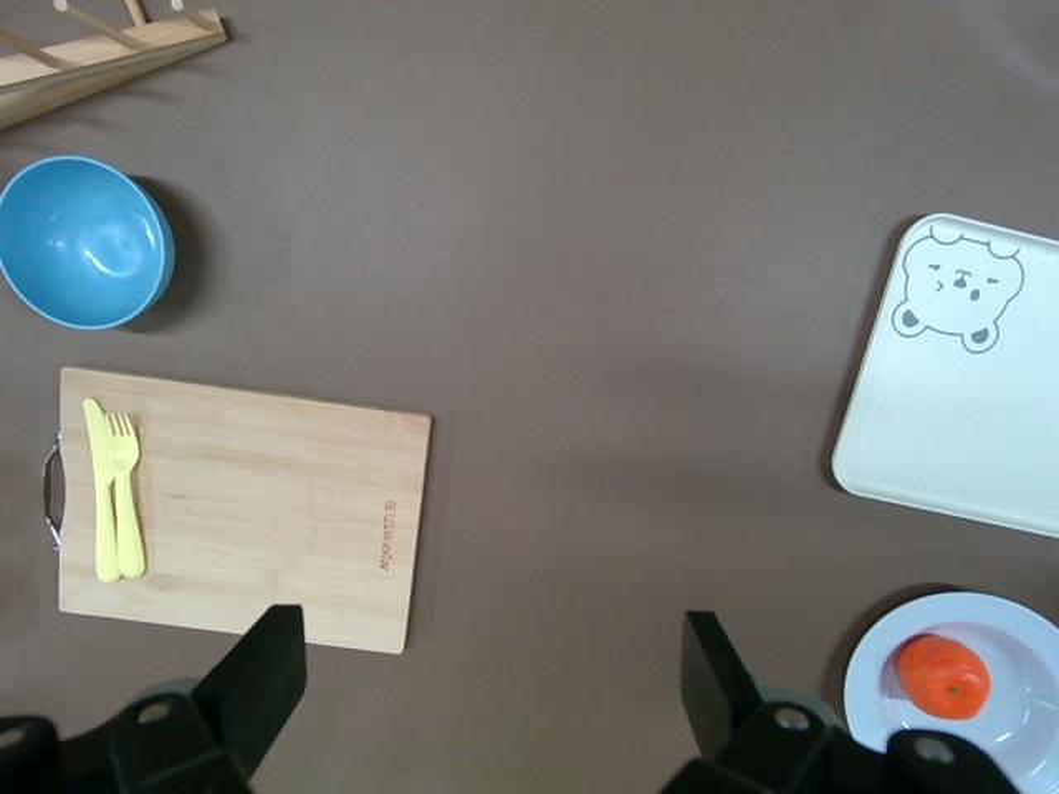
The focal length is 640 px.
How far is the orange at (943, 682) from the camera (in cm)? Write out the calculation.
Physical span: about 7.5 cm
Edge pixels: (943, 637), (943, 717)
Span in pixels = 717 - 637 = 80 px
Depth = focal length * physical span / span in pixels = 640 * 7.5 / 80 = 60.0 cm
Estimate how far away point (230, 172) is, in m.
0.55
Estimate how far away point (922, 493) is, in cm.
61.7
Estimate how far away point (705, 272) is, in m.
0.58
